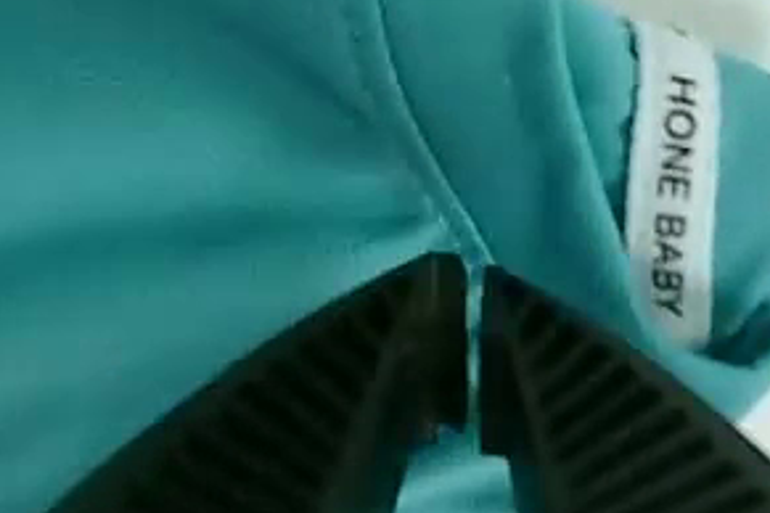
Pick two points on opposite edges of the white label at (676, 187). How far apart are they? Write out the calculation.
True size ≈ 1.1 cm
Endpoints: (628, 185), (718, 189)
Apparent size = √((718 - 628)² + (189 - 185)²) = 90 px
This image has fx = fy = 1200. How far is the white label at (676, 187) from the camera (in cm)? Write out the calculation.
Depth = focal length · true size / apparent size = 1200 · 1.1 / 90 = 14.7 cm
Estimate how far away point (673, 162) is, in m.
0.144
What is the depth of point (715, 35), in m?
0.162
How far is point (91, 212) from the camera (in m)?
0.145
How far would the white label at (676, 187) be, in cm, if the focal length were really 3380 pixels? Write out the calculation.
Depth = focal length · true size / apparent size = 3380 · 1.1 / 90 = 41.3 cm
